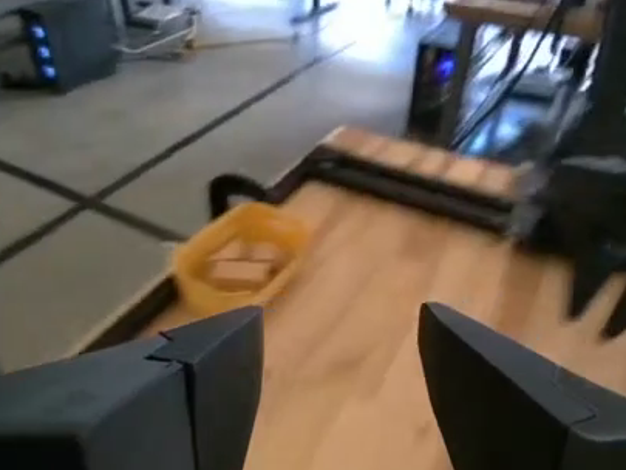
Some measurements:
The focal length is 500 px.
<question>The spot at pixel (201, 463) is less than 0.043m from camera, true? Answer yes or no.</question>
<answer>no</answer>
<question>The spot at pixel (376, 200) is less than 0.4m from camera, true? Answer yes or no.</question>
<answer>no</answer>
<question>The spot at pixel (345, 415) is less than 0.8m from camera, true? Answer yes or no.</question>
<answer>yes</answer>
